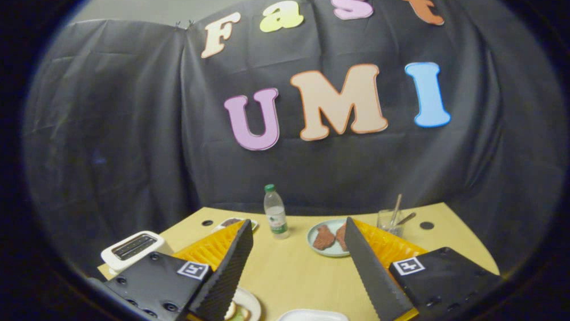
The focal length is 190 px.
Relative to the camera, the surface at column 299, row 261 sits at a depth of 46.1 centimeters.
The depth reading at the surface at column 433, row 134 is 55.0 centimeters.
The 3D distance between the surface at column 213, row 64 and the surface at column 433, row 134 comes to 112.6 centimeters.
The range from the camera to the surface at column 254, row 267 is 45.1 centimeters.
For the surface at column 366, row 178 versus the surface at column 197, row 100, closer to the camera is the surface at column 366, row 178.
